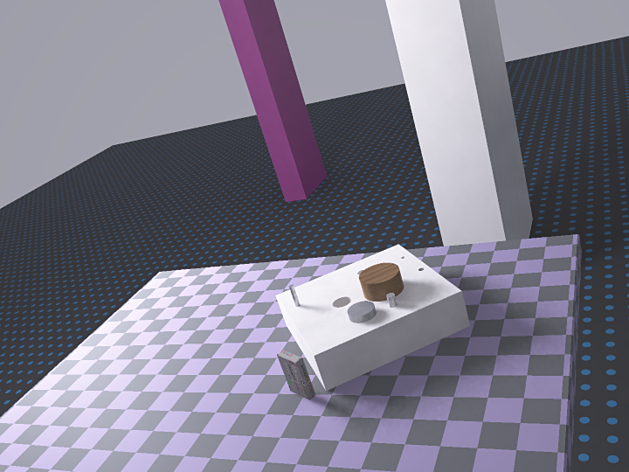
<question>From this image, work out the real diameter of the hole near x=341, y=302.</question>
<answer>~1.0 inches.</answer>
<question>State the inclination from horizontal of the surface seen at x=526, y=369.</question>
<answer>~0°.</answer>
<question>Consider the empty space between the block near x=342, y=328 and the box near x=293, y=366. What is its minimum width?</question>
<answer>~0.5 inches.</answer>
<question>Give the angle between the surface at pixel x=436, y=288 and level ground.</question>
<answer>~0°.</answer>
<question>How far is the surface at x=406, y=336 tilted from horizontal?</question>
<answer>~90°.</answer>
